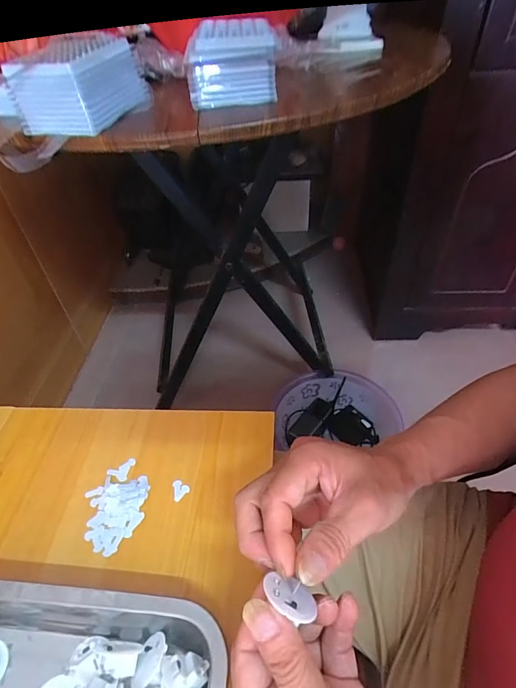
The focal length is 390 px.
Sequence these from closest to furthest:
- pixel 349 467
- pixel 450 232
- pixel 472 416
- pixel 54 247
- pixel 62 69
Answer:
pixel 349 467
pixel 472 416
pixel 62 69
pixel 450 232
pixel 54 247

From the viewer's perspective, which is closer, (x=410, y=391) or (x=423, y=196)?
(x=423, y=196)

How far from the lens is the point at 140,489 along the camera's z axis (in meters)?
0.36

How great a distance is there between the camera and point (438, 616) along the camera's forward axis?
339 millimetres

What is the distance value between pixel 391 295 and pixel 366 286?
0.244 ft

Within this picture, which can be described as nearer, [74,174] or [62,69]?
[62,69]

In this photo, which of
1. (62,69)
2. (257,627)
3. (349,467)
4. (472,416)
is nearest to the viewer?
(257,627)

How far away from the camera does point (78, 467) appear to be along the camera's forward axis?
1.267 feet

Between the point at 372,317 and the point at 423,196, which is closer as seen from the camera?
the point at 423,196

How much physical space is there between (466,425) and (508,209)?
0.81 m

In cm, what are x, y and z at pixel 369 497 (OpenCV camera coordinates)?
(6.9, 9.5, 24.2)

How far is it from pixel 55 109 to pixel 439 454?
19.40 inches

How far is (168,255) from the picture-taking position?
4.805 ft

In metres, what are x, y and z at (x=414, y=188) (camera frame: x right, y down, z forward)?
(0.338, -0.337, 0.849)

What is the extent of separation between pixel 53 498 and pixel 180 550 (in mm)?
136

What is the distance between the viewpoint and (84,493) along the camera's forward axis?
36.6 centimetres

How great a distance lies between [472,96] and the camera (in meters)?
0.77

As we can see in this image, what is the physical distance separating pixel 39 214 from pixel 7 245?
215 millimetres

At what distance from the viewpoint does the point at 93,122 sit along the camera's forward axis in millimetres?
404

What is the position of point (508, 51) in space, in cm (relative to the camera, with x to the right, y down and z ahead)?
(45.5, -53.1, 71.2)

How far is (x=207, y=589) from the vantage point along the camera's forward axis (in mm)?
309

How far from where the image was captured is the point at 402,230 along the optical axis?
3.148ft

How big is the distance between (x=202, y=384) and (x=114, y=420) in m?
0.70
